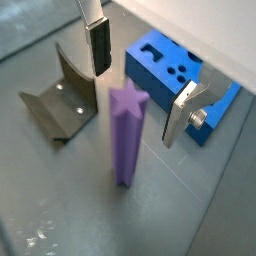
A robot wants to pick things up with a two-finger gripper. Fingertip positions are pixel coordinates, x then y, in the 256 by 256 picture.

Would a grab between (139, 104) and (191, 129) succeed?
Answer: No

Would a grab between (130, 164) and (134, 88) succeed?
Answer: Yes

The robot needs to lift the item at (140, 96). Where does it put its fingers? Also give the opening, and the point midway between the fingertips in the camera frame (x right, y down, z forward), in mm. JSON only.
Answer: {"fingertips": [[101, 117], [153, 123]], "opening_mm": 63, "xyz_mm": [3, -6, 187]}

